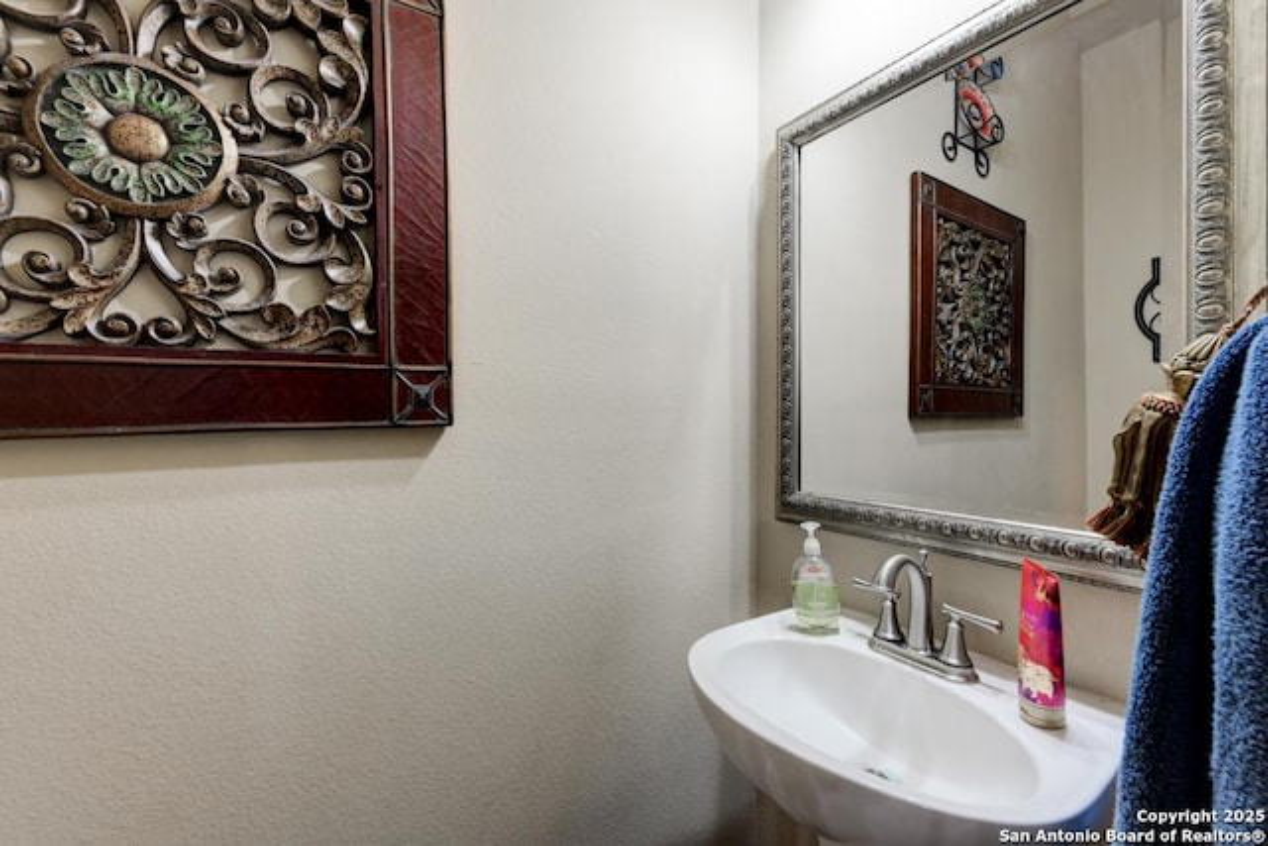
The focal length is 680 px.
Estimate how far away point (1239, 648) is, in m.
0.478
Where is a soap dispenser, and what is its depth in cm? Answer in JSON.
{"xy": [815, 589], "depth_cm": 101.0}
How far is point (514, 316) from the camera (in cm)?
102.2
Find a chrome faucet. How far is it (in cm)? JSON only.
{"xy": [920, 621], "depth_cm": 91.1}
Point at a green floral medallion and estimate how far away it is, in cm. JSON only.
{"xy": [129, 135], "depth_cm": 79.8}
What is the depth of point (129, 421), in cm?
79.9
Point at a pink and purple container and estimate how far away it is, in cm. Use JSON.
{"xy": [1041, 650], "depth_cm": 75.1}
